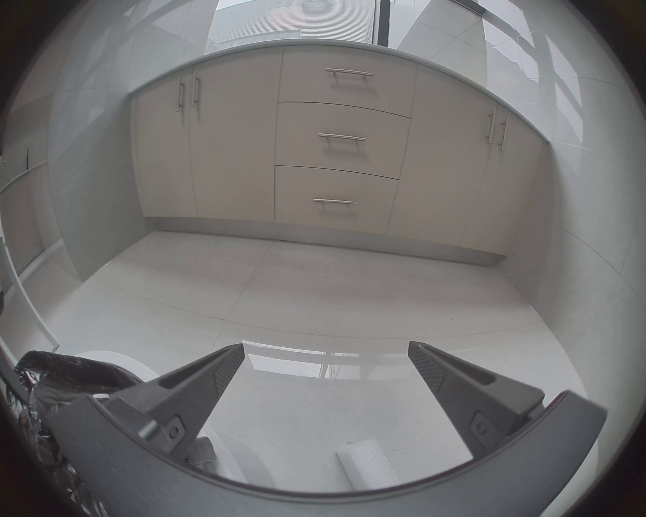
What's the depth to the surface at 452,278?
~662 mm.
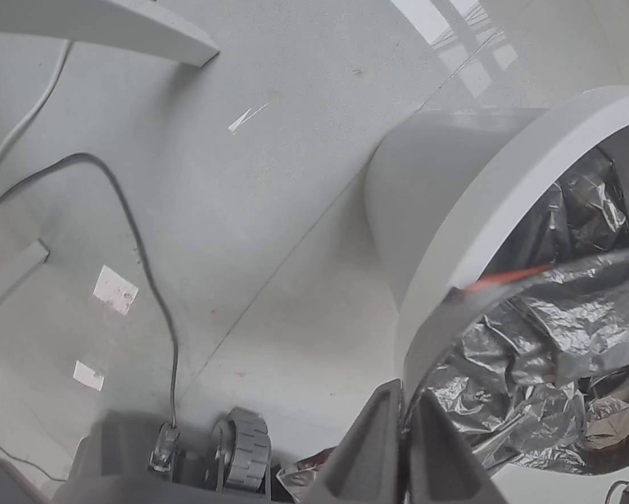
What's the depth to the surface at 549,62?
~241 mm.
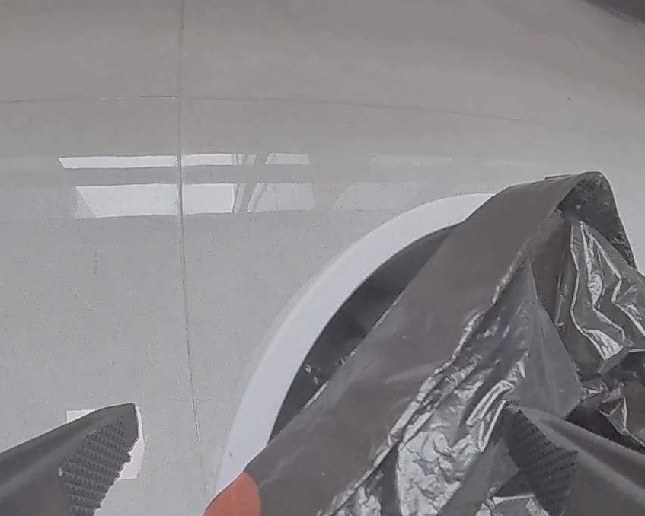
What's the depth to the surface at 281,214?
~391 mm.
